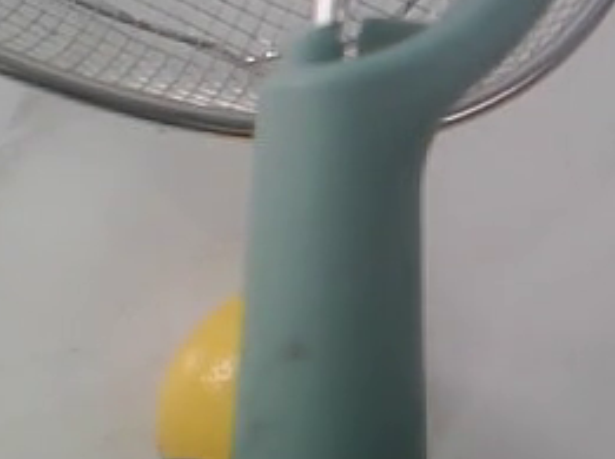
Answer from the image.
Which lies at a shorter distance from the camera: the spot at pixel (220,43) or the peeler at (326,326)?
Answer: the peeler at (326,326)
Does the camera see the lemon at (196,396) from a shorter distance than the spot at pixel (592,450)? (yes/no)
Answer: yes
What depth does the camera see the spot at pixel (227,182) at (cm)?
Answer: approximately 35.5 cm
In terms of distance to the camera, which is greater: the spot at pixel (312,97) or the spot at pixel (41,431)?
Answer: the spot at pixel (41,431)
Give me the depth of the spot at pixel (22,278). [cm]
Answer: approximately 34.0 cm
